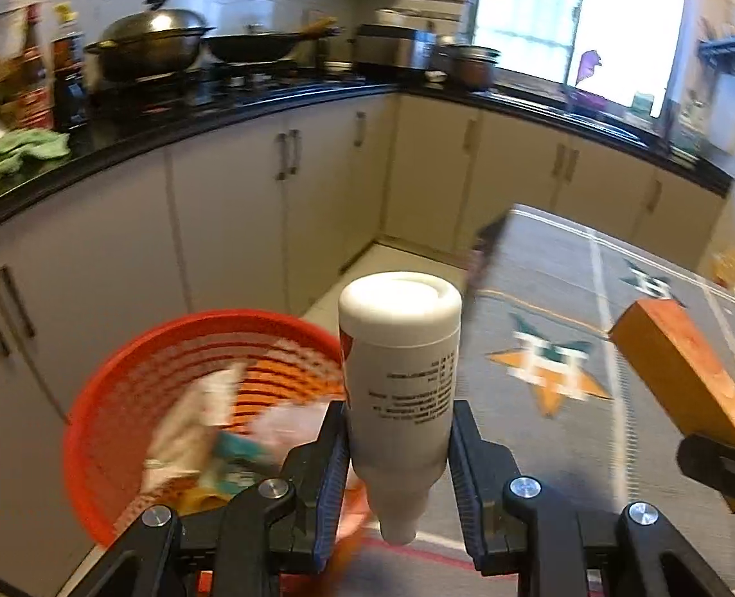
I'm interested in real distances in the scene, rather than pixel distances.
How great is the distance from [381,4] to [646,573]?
2.37 m

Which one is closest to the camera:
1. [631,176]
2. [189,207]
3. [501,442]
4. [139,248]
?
[501,442]

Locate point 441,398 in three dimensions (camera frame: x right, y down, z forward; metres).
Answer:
(0.018, 0.025, 0.094)

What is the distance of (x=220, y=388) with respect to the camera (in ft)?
0.80

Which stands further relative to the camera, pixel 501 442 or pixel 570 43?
pixel 570 43

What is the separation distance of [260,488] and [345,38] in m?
2.21

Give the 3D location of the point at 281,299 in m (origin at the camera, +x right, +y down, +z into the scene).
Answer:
(-0.274, 0.003, 1.243)

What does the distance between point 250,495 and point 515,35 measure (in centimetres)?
232.5

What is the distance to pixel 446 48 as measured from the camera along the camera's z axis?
5.252 feet

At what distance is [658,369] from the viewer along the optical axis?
0.424ft

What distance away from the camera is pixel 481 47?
5.008 feet

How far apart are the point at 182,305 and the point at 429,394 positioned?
84.6 cm

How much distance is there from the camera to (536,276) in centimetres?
39.4

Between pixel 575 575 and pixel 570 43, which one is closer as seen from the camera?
pixel 575 575

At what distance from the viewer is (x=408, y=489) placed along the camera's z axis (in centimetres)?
10.5

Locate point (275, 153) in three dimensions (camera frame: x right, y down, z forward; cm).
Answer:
(-24.0, -36.9, 94.8)

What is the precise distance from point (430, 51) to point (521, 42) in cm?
65.4

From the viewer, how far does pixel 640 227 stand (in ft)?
4.24

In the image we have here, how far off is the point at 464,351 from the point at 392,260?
59.98 inches

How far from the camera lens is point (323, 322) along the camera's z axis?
4.611ft

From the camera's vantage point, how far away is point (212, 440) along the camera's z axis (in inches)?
9.56

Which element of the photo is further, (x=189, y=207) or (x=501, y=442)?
(x=189, y=207)

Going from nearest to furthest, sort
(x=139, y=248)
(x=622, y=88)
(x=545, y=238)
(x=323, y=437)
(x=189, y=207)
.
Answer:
(x=323, y=437) → (x=545, y=238) → (x=139, y=248) → (x=189, y=207) → (x=622, y=88)
